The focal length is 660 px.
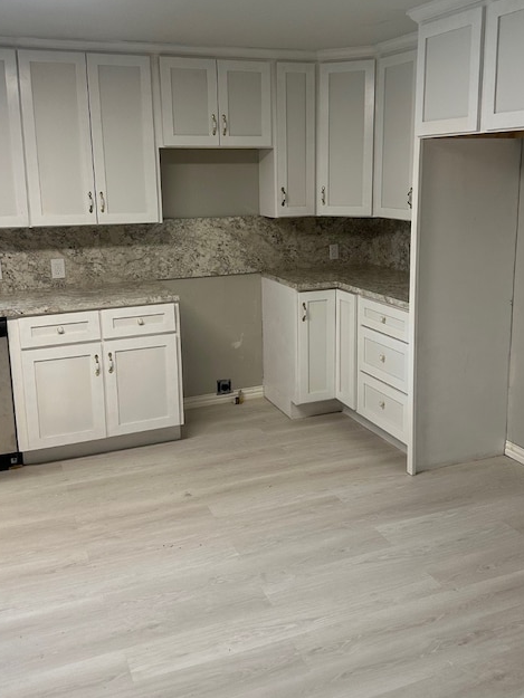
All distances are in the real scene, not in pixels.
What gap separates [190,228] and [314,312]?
1.02 metres

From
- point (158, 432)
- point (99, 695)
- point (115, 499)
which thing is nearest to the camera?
point (99, 695)

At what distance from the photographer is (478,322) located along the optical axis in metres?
3.50

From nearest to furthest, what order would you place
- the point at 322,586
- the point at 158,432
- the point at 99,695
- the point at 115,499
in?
the point at 99,695, the point at 322,586, the point at 115,499, the point at 158,432

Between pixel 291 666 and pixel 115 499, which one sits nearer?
pixel 291 666

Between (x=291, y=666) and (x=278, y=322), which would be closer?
(x=291, y=666)

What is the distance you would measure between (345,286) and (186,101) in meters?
1.48

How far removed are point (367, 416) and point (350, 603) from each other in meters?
1.58

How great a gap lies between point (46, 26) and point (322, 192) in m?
1.89

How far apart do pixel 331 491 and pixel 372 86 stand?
2.39 m

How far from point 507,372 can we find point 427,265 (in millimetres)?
838

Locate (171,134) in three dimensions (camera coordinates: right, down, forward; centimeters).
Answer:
(-54, -129, 388)

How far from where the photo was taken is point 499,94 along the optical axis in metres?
2.61

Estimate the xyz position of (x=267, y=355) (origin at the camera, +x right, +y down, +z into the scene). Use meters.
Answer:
(0.04, 0.04, 4.66)

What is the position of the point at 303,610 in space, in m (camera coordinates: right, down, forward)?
(0.15, 0.96, 2.52)

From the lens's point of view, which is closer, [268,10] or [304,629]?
[304,629]

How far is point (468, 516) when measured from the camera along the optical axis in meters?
3.13

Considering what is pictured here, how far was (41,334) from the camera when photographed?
3572 millimetres

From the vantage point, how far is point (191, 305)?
4.48m

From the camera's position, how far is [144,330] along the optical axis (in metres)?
3.80

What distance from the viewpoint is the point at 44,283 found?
13.4 ft

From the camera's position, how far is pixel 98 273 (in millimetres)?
4200

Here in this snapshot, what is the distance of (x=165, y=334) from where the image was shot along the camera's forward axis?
3.86 meters
